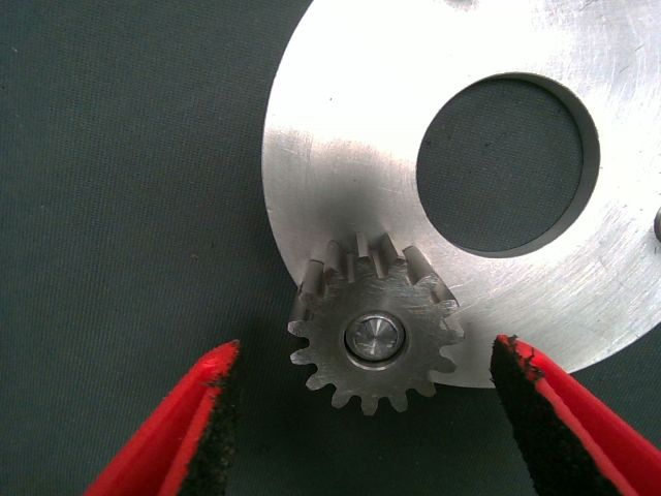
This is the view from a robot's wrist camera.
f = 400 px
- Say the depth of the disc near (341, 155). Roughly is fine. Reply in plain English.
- Depth: 0.11 metres.
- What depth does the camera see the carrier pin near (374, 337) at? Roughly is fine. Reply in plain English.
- About 0.10 metres from the camera.
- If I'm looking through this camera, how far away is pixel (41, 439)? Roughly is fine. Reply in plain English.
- I'd estimate 0.14 metres.
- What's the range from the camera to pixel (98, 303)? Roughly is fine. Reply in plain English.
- It's about 0.13 metres away.
